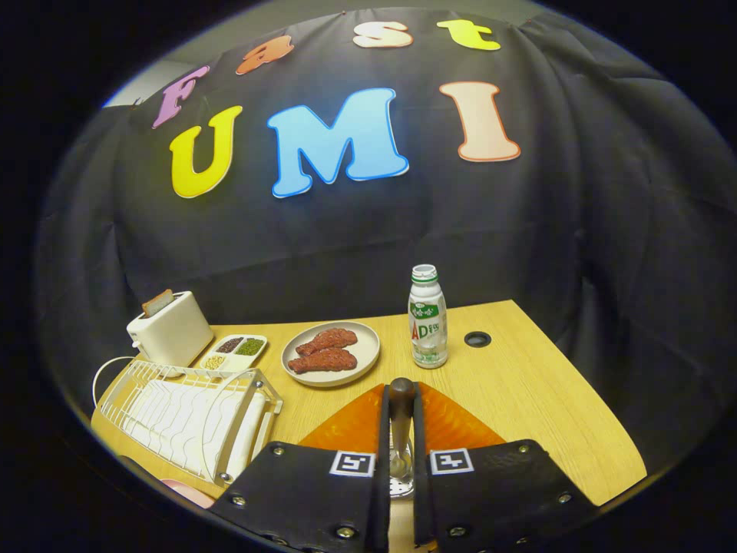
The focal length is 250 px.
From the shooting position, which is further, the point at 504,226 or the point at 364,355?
the point at 504,226

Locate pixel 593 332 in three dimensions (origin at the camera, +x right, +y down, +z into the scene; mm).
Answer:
(648, 183, 499)

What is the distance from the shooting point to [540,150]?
0.477 metres

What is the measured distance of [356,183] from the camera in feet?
1.926

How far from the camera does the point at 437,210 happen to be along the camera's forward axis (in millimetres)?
581

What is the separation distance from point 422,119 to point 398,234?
35.5 centimetres

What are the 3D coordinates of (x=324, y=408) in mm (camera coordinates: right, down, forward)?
(-80, 242, 354)

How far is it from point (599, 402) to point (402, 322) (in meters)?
0.488

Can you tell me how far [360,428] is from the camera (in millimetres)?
85

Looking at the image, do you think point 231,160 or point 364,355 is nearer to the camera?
point 364,355

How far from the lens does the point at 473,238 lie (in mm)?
592

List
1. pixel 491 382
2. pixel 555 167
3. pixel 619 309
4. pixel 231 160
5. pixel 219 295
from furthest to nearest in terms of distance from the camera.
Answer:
pixel 219 295
pixel 231 160
pixel 555 167
pixel 619 309
pixel 491 382

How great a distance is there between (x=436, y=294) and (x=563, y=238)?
0.509 metres

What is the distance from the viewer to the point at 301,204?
0.622m

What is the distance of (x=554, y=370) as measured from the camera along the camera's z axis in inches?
12.54

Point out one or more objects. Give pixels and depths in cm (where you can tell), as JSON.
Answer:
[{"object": "white dish rack", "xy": [185, 415]}, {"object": "bottle", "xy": [427, 316], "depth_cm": 37.1}, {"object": "orange plate", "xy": [358, 426], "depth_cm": 8.7}, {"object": "spoon", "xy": [401, 415]}]

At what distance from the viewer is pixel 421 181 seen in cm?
56.2

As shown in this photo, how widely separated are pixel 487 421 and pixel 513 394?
75 mm
